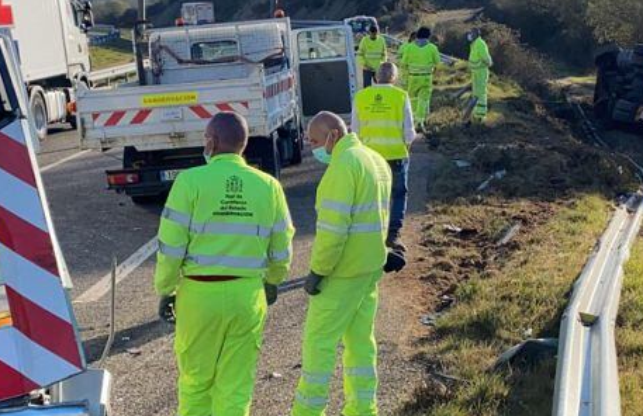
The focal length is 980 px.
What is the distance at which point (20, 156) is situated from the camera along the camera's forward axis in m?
4.10

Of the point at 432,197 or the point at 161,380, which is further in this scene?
the point at 432,197

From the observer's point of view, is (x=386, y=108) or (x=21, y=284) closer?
(x=21, y=284)

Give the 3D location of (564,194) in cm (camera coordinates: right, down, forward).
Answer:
(297, -16, 1222)

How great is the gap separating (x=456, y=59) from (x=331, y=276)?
1042 inches

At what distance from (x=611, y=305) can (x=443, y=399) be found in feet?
4.49

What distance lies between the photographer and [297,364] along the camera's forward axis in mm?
6285

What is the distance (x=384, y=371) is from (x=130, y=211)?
582 centimetres

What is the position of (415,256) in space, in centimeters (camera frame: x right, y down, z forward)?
(88, 46, 927)

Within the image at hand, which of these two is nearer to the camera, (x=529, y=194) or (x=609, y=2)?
(x=529, y=194)

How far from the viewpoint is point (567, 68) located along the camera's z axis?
3993cm

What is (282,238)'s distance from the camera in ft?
15.1

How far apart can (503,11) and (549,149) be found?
34.5m

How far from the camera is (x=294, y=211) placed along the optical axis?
434 inches

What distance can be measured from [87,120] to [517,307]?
18.4 feet

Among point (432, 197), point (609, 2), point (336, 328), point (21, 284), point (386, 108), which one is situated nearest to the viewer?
point (21, 284)

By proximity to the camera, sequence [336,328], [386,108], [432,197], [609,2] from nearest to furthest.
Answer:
[336,328], [386,108], [432,197], [609,2]

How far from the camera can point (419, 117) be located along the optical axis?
1566 centimetres

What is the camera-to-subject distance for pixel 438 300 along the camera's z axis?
785 cm

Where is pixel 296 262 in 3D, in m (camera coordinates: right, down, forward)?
(-0.23, 0.49, 8.71)

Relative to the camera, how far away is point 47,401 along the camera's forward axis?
13.7ft

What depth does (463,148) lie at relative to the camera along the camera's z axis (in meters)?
15.6

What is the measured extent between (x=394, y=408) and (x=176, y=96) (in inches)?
236
